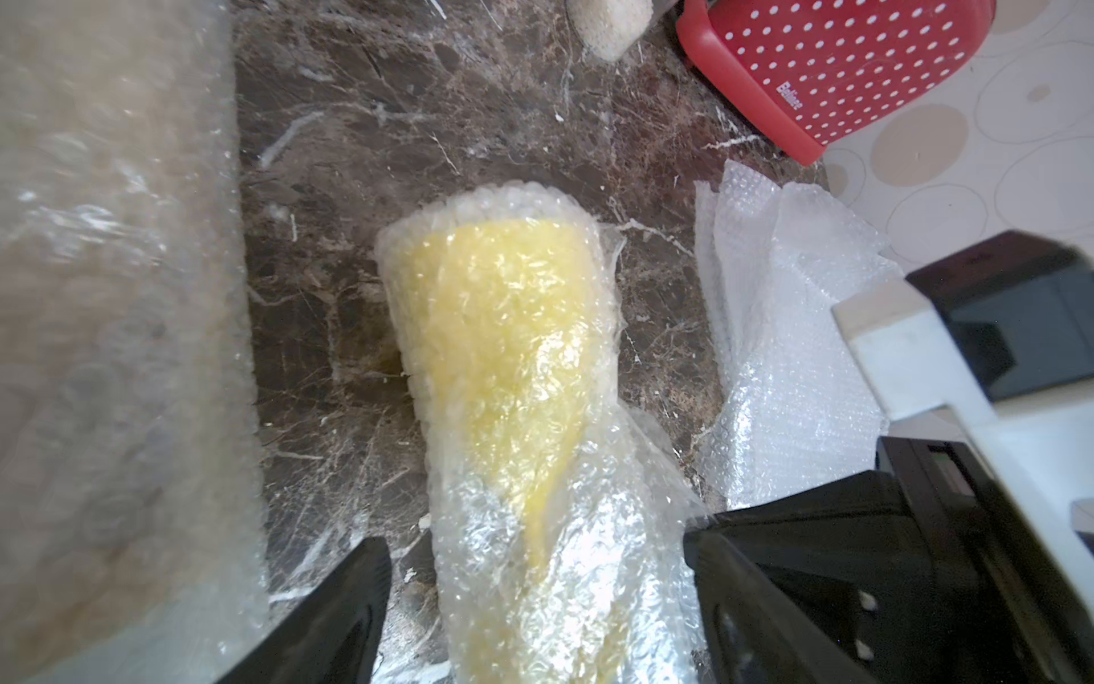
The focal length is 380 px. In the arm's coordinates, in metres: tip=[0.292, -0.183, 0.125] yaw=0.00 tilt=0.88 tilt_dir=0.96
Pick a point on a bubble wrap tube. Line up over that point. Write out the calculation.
Bubble wrap tube: at (564, 504)
Where the gripper would land: (466, 522)
Gap right in the image ≈ 0.030 m
Gap up in the image ≈ 0.005 m
Image right, in the arm's axes = (cos(yaw), sin(yaw)) = (cos(0.00), sin(0.00)) = (1.000, 0.000)
Image up, in the arm's axes = (-sin(yaw), cos(yaw)) = (0.000, 1.000)
Move = gap right × image right + gap up × image up = 0.030 × (1.000, 0.000) + 0.005 × (0.000, 1.000) = (0.030, 0.005) m
Target = tip + move = (0.292, -0.183) + (0.030, 0.005) = (0.322, -0.178) m
Distance to move = √(0.030² + 0.005²) = 0.030 m
Lined up before moving (within 0.02 m)? 0.030 ≥ 0.02, so no
